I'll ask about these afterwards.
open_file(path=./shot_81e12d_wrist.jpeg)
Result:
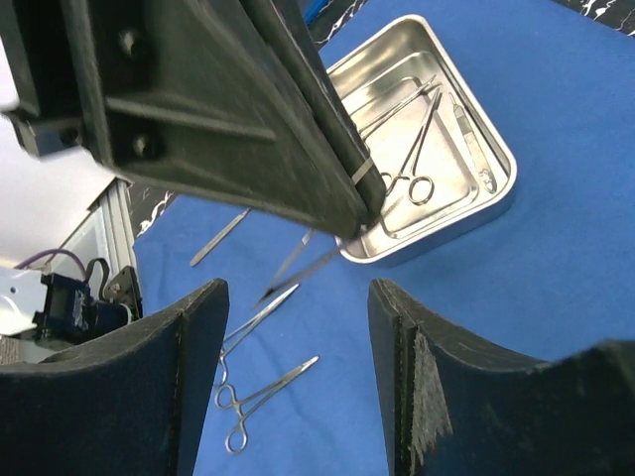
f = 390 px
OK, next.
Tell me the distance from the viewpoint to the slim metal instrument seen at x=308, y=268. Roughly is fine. The depth of the slim metal instrument seen at x=308, y=268 is 41 cm.
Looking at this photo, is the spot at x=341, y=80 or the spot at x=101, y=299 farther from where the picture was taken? Looking at the spot at x=341, y=80 and the spot at x=101, y=299, the one further back is the spot at x=101, y=299.
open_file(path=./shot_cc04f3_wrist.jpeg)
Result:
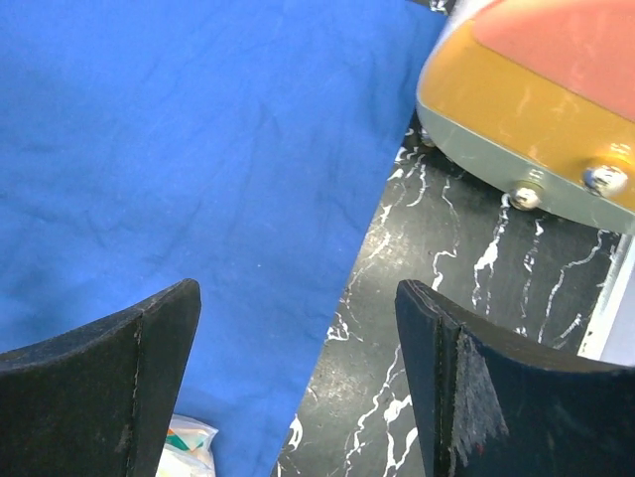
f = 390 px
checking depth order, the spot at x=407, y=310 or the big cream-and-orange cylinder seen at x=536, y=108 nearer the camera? In this photo, of the spot at x=407, y=310 and the big cream-and-orange cylinder seen at x=536, y=108, the one closer to the camera is the spot at x=407, y=310.
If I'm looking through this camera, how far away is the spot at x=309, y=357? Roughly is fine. The range from the camera to the spot at x=309, y=357 is 33 cm.
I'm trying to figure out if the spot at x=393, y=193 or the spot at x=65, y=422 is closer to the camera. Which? The nearer to the camera, of the spot at x=393, y=193 and the spot at x=65, y=422, is the spot at x=65, y=422.
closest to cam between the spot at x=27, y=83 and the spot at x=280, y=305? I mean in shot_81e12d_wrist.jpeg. Checking the spot at x=27, y=83 against the spot at x=280, y=305, the one with less depth is the spot at x=27, y=83.
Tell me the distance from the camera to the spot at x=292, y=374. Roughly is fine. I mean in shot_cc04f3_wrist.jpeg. The spot at x=292, y=374 sits 33 cm from the camera.
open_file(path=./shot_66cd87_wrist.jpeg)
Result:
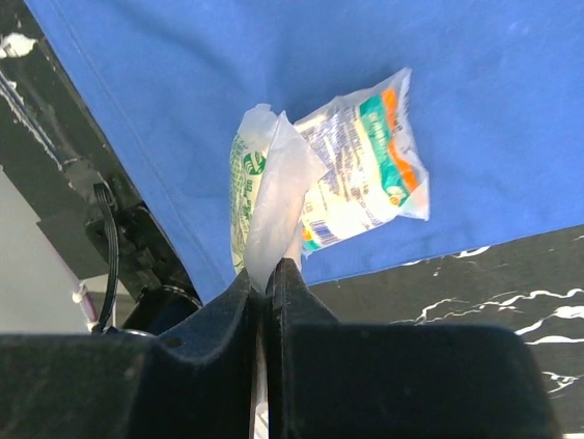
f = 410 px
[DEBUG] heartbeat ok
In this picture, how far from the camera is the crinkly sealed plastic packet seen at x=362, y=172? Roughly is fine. The z-distance from the camera to the crinkly sealed plastic packet seen at x=362, y=172 is 23 cm.
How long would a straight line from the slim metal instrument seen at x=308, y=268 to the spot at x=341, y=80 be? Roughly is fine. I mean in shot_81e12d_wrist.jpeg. Going straight from the slim metal instrument seen at x=308, y=268 to the spot at x=341, y=80 covers 22 cm.
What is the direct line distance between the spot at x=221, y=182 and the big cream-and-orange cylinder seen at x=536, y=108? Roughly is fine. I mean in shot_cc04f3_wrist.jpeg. In the real scene, the spot at x=221, y=182 and the big cream-and-orange cylinder seen at x=536, y=108 are separated by 24 cm, point to point.
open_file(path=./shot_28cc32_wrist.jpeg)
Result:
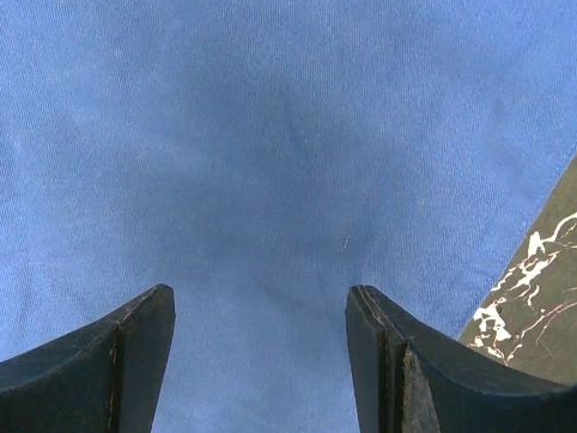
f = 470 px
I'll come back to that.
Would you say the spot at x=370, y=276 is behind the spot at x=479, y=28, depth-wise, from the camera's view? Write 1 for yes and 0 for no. 1
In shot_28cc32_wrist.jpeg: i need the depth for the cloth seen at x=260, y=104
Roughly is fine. Relative to the camera, the cloth seen at x=260, y=104 sits at a depth of 17 cm.
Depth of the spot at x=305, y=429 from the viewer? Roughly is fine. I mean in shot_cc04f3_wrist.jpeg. The camera sees the spot at x=305, y=429 at a depth of 34 cm.
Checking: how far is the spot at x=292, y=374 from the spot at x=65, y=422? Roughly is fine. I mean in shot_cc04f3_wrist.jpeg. distance from the spot at x=292, y=374 to the spot at x=65, y=422 is roughly 28 cm
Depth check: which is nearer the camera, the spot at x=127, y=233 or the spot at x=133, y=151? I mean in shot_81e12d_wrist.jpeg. Of the spot at x=127, y=233 and the spot at x=133, y=151, the lower depth value goes to the spot at x=133, y=151.
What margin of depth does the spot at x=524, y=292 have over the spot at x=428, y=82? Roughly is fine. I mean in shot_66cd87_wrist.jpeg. The spot at x=524, y=292 sits deeper in the scene than the spot at x=428, y=82, by 7 cm.
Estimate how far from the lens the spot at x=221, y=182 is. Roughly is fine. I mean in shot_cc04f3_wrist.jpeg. From where the picture was taken, the spot at x=221, y=182 is about 34 cm away.
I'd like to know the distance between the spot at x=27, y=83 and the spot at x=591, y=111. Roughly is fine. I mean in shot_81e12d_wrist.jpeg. The spot at x=27, y=83 and the spot at x=591, y=111 are 37 cm apart.
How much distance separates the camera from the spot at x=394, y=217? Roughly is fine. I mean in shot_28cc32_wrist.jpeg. The spot at x=394, y=217 sits 18 cm from the camera.
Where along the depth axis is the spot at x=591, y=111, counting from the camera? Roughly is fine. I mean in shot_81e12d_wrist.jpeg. From the lens, the spot at x=591, y=111 is about 31 cm away.
